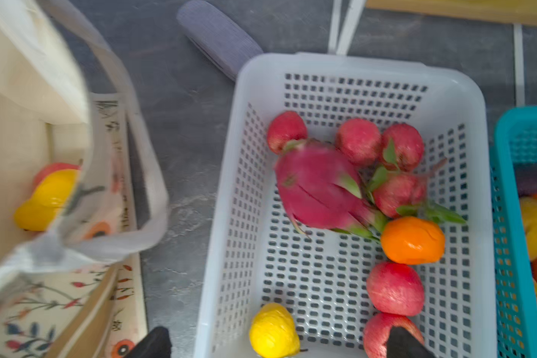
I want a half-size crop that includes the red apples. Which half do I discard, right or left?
left
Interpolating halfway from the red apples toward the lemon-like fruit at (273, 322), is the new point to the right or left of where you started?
left
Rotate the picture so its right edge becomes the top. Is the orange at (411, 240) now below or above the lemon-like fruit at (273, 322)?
above
